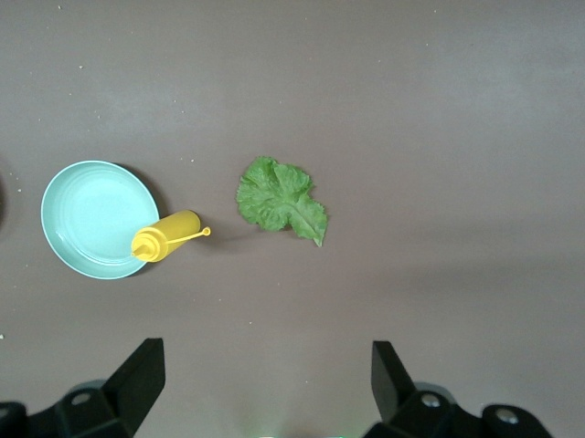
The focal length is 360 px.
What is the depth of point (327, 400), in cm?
64.4
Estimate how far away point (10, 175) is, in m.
0.591
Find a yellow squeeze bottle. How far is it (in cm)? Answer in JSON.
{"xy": [155, 241], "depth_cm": 44.0}
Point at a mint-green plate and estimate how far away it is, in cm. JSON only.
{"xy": [96, 204], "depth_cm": 58.8}
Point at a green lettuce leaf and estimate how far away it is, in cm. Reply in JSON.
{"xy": [272, 198], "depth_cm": 56.4}
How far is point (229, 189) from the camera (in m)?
0.576
